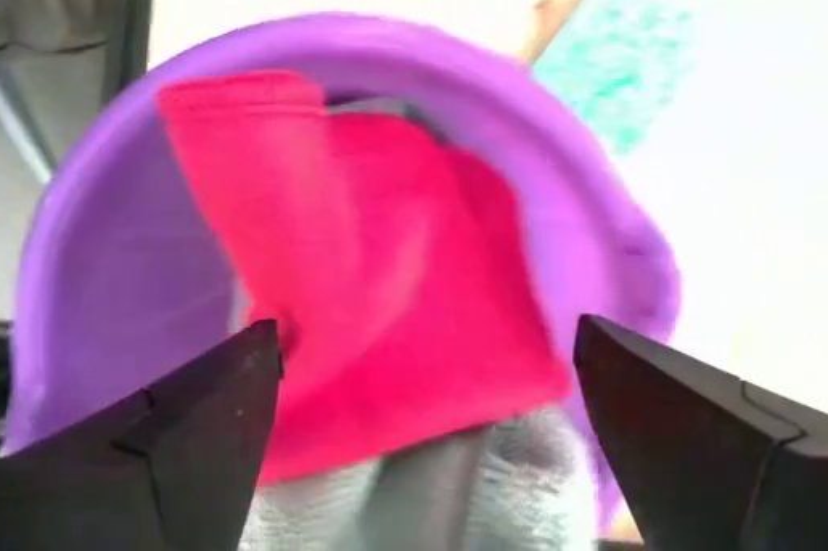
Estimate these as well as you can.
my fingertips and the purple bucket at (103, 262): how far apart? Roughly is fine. 10 centimeters
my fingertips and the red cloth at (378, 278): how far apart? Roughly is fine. 3 centimeters
